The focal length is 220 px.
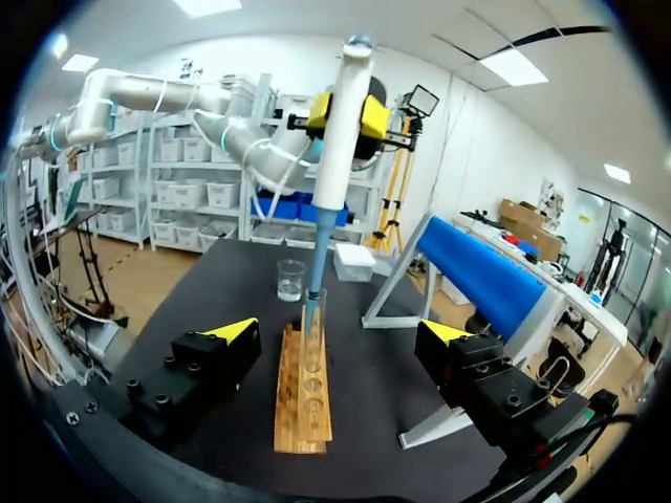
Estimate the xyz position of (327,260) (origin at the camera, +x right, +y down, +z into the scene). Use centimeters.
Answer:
(-4.2, 5.1, 74.9)

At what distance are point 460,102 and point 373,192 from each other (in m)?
1.73

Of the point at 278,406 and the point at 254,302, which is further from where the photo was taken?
the point at 254,302

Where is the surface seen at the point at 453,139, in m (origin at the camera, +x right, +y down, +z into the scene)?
(1.404, -1.305, 2.260)

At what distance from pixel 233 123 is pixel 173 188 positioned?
1678 mm

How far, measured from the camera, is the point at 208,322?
1.240ft

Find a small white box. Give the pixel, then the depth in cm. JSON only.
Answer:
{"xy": [353, 261], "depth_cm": 62.5}

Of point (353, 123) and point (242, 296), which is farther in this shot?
point (242, 296)

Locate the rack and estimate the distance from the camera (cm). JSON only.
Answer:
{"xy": [302, 403], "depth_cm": 20.0}

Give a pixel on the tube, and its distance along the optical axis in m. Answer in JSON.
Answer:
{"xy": [312, 326], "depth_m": 0.218}

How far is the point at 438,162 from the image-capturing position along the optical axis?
2338 millimetres

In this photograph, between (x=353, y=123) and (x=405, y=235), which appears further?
(x=405, y=235)

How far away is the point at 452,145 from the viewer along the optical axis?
89.83 inches

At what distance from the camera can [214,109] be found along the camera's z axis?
460mm

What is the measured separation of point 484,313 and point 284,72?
2625 millimetres

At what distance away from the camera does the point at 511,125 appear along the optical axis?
2.20 meters

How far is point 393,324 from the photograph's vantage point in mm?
475

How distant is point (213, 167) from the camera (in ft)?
5.40

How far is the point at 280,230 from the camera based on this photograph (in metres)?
2.18

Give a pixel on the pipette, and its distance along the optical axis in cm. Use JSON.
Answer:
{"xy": [338, 136], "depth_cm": 14.3}

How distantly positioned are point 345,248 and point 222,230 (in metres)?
1.74
